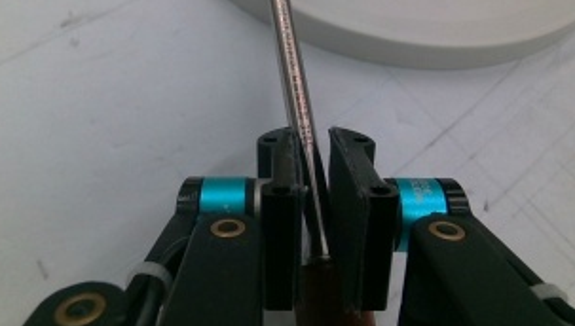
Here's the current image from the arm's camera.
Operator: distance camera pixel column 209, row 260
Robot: 0.061 m
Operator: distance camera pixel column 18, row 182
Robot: 0.113 m
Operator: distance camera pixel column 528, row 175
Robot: 0.137 m
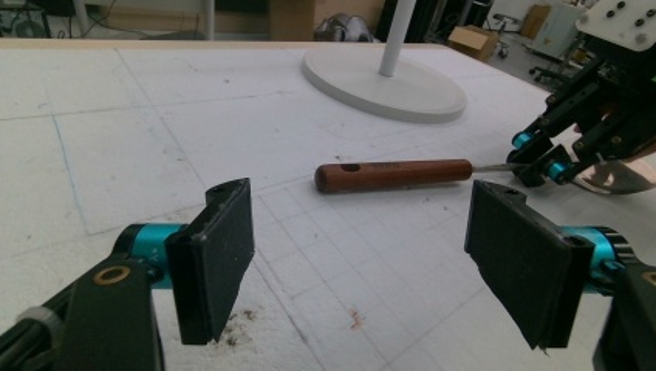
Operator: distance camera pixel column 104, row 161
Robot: 0.210 m
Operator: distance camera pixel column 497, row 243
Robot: 0.088 m
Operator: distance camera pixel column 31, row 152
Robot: 0.203 m
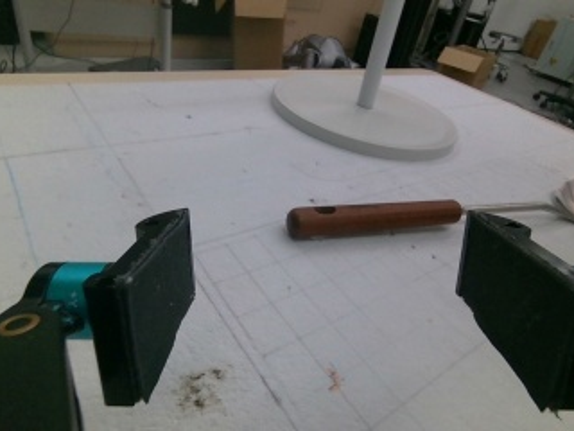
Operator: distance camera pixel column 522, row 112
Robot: 0.595 m
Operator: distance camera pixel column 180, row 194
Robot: 0.258 m
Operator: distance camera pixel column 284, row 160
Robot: 0.321 m
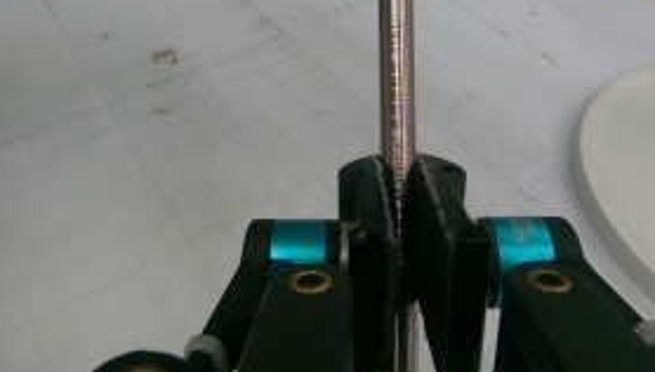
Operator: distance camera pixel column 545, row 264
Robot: 0.071 m
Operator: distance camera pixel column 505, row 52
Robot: 0.338 m
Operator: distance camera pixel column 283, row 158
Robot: 0.276 m
